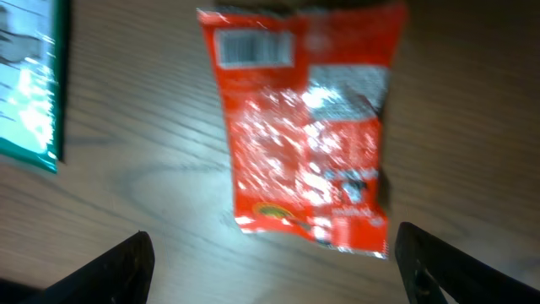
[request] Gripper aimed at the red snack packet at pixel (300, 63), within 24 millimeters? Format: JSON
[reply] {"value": false}
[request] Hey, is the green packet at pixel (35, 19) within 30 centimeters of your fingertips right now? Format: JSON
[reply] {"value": true}
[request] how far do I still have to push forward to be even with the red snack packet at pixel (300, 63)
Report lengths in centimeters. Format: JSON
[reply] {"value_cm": 7.8}
